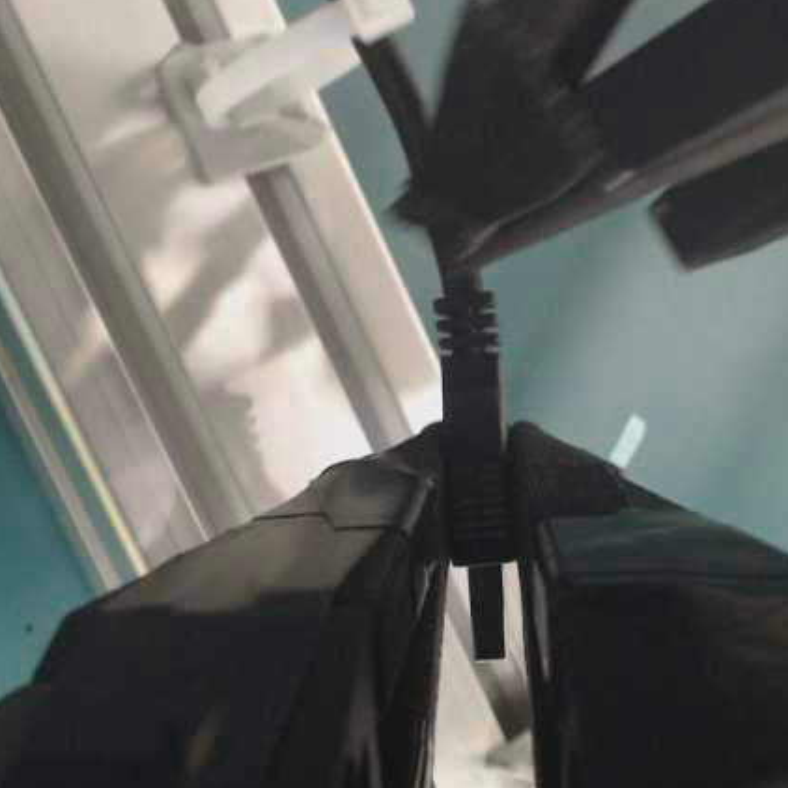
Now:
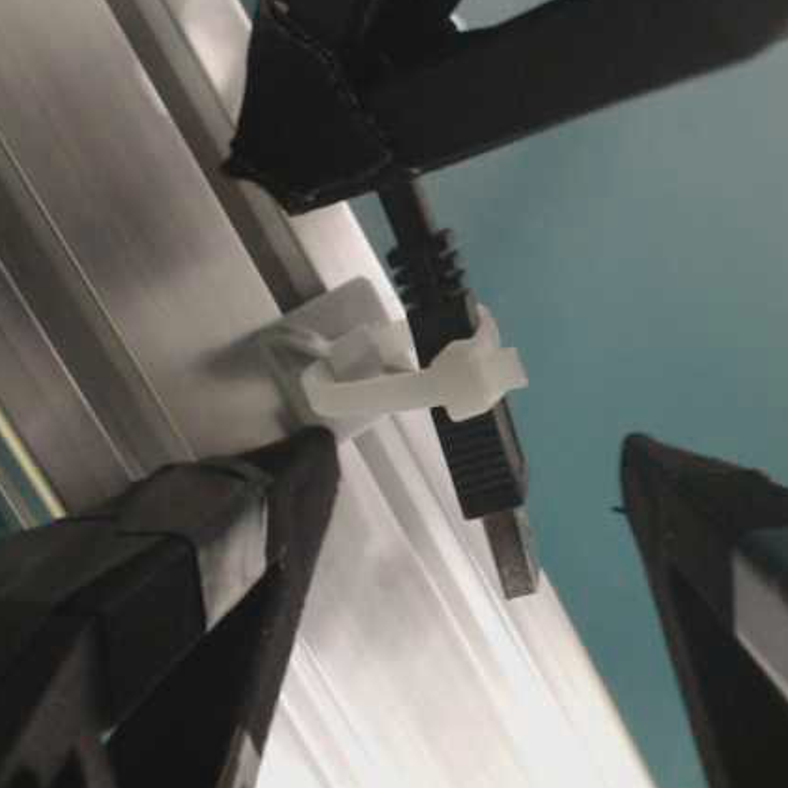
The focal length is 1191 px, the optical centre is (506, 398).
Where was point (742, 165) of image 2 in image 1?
out of view
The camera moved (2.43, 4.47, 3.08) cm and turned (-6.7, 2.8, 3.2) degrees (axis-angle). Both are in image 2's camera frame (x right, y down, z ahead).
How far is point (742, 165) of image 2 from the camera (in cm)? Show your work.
In image 1: out of view, so can't triangulate
Depth: about 26.6 cm
